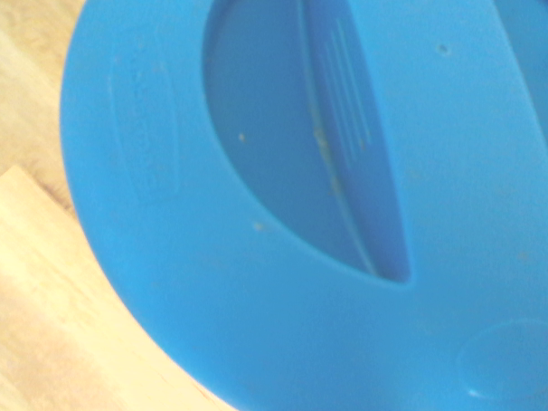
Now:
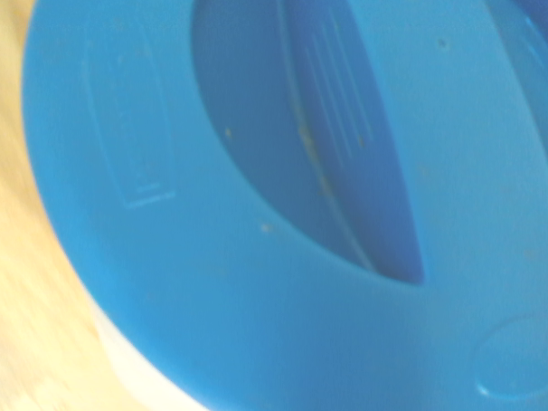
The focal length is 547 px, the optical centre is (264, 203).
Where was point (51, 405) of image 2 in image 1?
out of view
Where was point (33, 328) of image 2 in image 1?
[141, 383]
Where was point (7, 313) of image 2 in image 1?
[118, 369]
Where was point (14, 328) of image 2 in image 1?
[124, 383]
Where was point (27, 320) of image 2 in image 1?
[136, 375]
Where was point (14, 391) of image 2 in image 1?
out of view
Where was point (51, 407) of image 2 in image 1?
out of view
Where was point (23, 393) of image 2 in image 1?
out of view
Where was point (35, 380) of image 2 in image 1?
out of view
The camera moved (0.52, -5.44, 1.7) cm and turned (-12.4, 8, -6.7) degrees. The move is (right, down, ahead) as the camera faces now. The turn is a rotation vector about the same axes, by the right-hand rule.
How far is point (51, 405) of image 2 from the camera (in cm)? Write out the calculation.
Match in image 1: out of view, so can't triangulate
Depth ≈ 38.5 cm
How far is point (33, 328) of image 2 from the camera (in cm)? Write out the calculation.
Match in image 1: (141, 383)
Lens distortion: small
Corrected for the turn = (141, 383) rotated by (12.4, -8, 6.7) degrees = (51, 244)
Parallax in y = 244 - 328 = -84 px
Pixels from centre = 244 - 203 = 41 px
Depth = (focal length * move down - pixels from centre * move ahead) / parallax = (547 * (-5.44) - 41 * 1.7) / (-84) = (-2975.68 - 69.7) / (-84) = -3045.38 / (-84) = 36.3 cm
